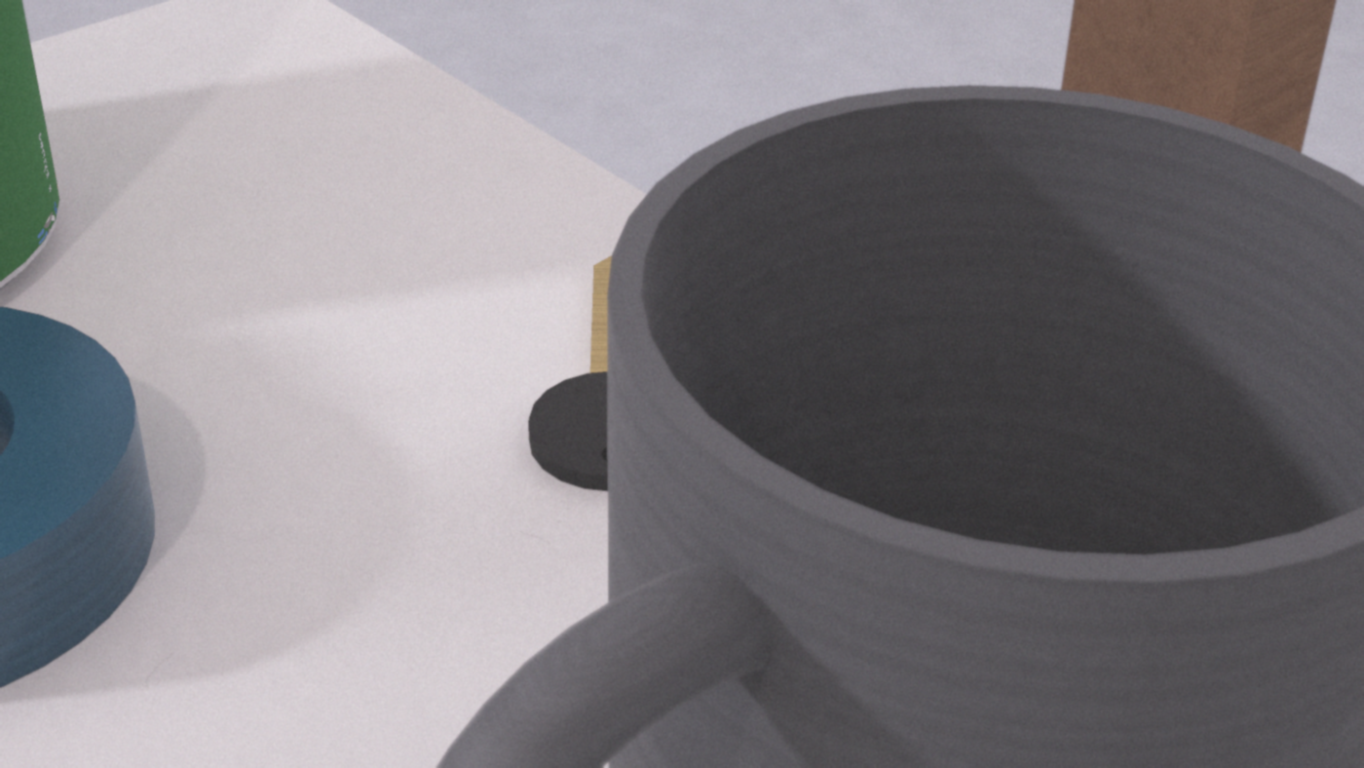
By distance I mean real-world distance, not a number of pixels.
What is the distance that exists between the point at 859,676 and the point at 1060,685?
0.016 metres

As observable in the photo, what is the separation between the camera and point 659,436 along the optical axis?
0.163 m

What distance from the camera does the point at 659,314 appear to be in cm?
19.1

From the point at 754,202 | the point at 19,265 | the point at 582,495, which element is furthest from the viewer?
the point at 19,265

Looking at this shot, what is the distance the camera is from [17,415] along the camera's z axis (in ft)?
0.846

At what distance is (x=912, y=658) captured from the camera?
153 millimetres

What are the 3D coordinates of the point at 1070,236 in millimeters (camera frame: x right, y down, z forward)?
(42, -16, 214)

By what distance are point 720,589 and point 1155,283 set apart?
7.7 cm

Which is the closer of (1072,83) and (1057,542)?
(1057,542)

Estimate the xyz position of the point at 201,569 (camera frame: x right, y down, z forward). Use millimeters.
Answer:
(-64, 25, 263)

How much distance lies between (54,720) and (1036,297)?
0.127 m

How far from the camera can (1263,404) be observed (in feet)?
0.688

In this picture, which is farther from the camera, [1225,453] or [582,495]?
[582,495]

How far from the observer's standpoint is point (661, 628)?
0.153 meters

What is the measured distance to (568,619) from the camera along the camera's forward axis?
25.6cm

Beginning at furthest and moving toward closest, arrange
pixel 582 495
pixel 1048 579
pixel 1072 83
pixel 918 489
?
pixel 1072 83, pixel 582 495, pixel 918 489, pixel 1048 579

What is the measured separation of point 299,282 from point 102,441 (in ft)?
0.233

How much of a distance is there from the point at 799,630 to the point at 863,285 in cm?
6.7

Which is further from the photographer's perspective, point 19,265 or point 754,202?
point 19,265

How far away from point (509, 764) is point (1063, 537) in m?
0.107

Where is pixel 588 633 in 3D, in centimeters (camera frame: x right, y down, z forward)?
(-0.7, 1.9, 15.2)

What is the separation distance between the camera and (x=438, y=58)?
2.369m

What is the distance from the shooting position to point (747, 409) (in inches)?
8.56
